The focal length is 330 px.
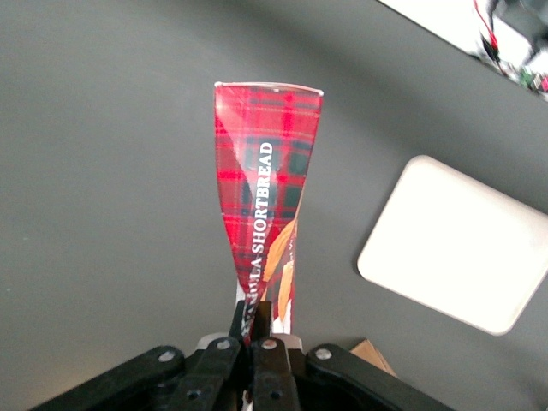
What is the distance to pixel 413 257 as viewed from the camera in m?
0.67

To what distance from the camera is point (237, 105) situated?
0.13 meters

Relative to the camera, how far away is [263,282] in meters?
0.14

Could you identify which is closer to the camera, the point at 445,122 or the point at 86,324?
the point at 445,122

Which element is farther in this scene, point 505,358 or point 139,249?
point 505,358

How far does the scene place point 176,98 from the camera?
592 millimetres

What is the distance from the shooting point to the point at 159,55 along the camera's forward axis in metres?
0.58

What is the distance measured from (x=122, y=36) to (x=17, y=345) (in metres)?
0.64

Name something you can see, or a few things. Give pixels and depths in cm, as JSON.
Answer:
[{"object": "box", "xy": [266, 197], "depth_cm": 13.2}]

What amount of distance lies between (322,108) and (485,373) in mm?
686

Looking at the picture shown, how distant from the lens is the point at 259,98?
129 millimetres

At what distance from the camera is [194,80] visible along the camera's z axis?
58.7cm

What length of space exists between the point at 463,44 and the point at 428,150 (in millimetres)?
194

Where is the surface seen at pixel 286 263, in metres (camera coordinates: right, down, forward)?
(0.004, 0.024, 0.149)

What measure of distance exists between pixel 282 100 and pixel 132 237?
0.59 m

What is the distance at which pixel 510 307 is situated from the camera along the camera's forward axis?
70.3cm

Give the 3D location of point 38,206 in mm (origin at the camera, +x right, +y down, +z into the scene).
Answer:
(-447, -6, 618)

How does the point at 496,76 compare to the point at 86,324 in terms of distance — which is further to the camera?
the point at 86,324
